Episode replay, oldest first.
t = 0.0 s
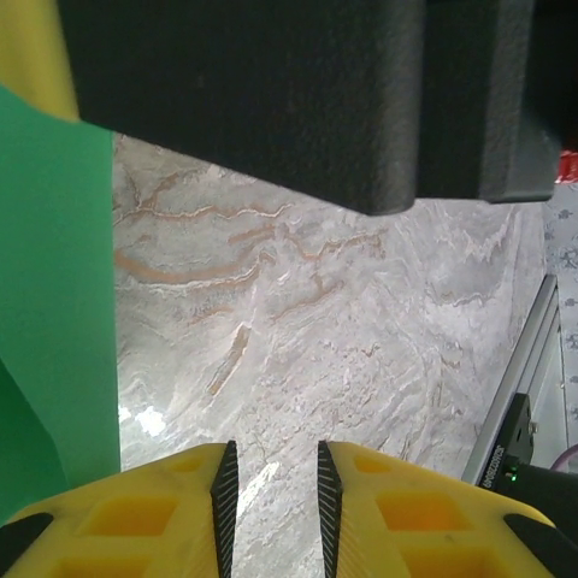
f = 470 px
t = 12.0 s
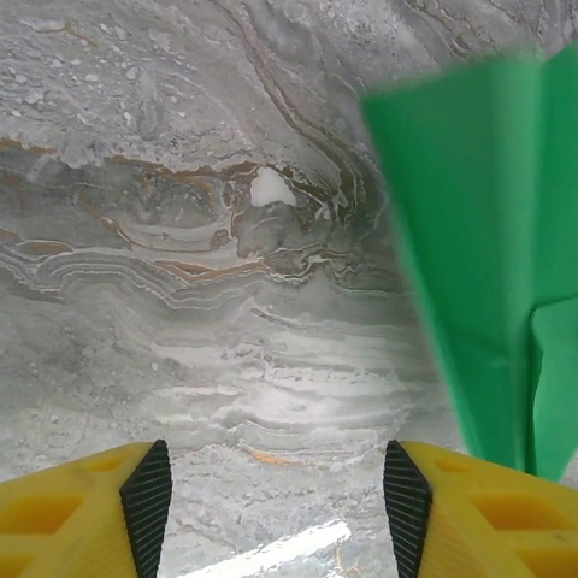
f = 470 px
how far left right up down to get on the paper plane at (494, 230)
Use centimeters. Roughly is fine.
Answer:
Right by 8 cm, then up by 1 cm.
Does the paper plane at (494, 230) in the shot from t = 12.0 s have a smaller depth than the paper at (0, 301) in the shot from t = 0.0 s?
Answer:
No.
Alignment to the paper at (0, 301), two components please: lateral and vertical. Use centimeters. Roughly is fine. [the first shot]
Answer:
Left by 5 cm, then up by 3 cm.
